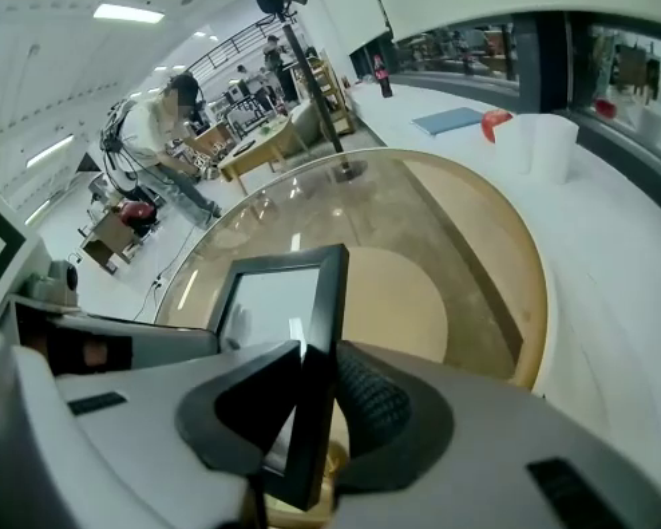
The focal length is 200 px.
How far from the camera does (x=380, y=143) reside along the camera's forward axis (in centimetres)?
145.0

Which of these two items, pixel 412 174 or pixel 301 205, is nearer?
pixel 412 174

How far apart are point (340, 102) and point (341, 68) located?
48.6cm

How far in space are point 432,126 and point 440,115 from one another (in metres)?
0.10

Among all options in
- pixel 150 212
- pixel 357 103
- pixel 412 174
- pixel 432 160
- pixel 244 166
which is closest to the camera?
pixel 432 160

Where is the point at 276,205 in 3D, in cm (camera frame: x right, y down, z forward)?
(-14.1, -15.2, 50.2)

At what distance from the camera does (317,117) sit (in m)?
1.95

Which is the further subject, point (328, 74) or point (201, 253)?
point (328, 74)

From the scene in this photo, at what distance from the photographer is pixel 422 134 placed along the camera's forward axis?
511mm

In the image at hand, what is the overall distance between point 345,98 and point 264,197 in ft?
8.29

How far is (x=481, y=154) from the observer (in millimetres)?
362

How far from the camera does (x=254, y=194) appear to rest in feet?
1.61

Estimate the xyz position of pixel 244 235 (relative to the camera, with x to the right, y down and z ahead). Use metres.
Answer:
(-0.222, -0.073, 0.493)

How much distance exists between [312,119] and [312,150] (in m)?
0.39

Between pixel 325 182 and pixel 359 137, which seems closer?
pixel 325 182

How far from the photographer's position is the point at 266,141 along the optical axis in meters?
0.97

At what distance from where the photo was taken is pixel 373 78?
1.50 metres

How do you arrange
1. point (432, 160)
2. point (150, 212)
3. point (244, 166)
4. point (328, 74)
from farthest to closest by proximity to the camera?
point (150, 212) > point (328, 74) > point (244, 166) > point (432, 160)

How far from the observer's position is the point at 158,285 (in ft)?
4.57

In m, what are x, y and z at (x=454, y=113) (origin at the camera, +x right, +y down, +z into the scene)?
(0.418, -0.490, 0.509)

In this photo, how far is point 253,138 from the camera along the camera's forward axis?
116.0 centimetres

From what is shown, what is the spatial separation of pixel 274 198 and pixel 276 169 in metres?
1.69

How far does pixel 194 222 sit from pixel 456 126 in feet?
6.05
